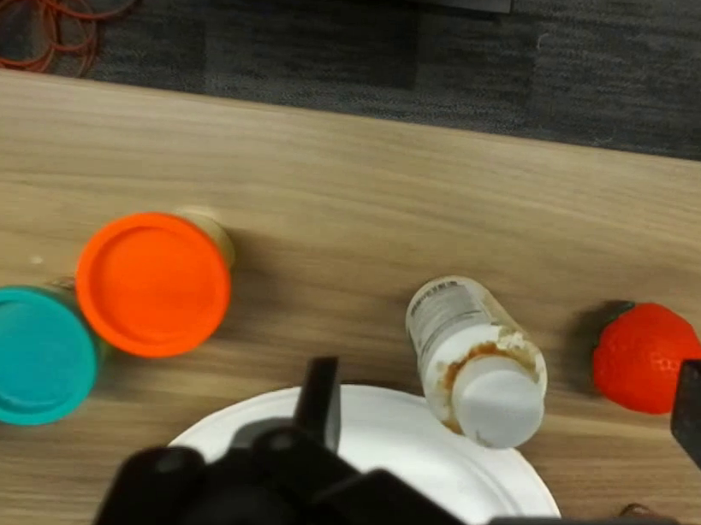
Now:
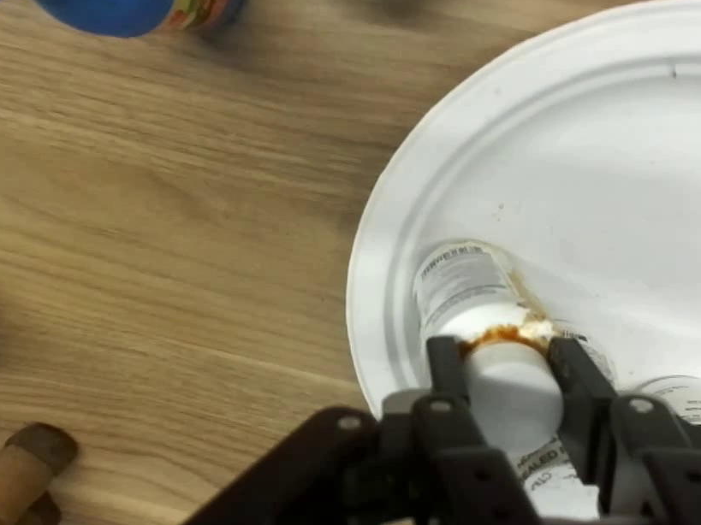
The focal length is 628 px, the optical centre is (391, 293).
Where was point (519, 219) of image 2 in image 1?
hidden
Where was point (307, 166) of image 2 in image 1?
[58, 500]
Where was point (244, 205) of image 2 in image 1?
out of view
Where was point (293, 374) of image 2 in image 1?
out of view
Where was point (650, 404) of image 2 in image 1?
on the gripper
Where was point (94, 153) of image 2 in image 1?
out of view
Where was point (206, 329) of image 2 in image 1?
out of view
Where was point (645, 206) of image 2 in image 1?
hidden
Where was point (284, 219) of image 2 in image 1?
out of view
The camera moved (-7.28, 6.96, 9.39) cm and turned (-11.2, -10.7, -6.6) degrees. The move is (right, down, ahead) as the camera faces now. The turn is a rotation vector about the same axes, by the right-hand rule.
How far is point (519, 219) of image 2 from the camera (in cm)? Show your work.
Same point in image 1: hidden, so can't triangulate
Depth: about 23.1 cm
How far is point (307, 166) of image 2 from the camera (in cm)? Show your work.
Same point in image 1: (58, 500)
Lens distortion: small
Corrected for the turn = (58, 500) rotated by (11.2, 10.7, 6.6) degrees = (193, 332)
Disparity in y = 332 - 166 = 166 px
Pixels from centre = 332 - 293 = 39 px
Depth = (focal length * move down - pixels from centre * move ahead) / disparity = (628 * 6.96 - 39 * 9.39) / 166 = (4370.88 - 366.21) / 166 = 4004.67 / 166 = 24.1 cm
